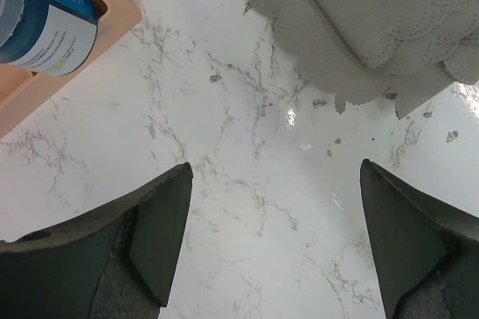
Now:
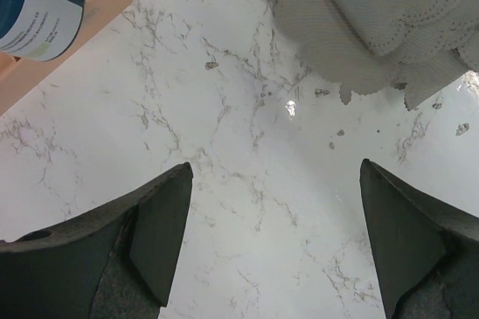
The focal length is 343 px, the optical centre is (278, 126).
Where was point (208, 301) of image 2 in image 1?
[212, 305]
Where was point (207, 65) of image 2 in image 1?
[211, 78]
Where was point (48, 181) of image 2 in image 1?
[58, 190]
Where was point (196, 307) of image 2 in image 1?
[200, 311]
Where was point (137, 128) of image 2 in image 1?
[145, 138]
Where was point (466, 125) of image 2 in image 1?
[455, 132]
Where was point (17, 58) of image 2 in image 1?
[34, 73]
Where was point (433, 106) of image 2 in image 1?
[424, 114]
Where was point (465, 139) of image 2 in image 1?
[455, 145]
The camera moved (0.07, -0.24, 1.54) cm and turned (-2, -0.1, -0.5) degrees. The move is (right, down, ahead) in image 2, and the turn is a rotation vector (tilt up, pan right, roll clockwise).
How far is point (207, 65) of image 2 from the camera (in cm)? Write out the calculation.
Match in image 1: (211, 78)
Lens distortion: small
With the camera's turn undone = (211, 78) rotated by (2, 0.1, 0.5) degrees = (212, 65)
Parallax in x = 212 − 207 = 5 px, too small to triangulate
Depth ≈ 25.9 cm
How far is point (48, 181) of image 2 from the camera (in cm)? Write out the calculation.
Match in image 1: (58, 190)
Lens distortion: small
With the camera's turn undone = (58, 190) rotated by (2, 0.1, 0.5) degrees = (60, 176)
Parallax in x = 60 − 48 = 12 px
Pixels from centre = 60 − 278 = -218 px
Depth = (focal length × move right − pixels from centre × move ahead) ÷ parallax = (343 × 0.07 − (-218) × 1.54) ÷ 12 = (24.01 − (-335.72)) ÷ 12 = 359.73 ÷ 12 = 30.0 cm
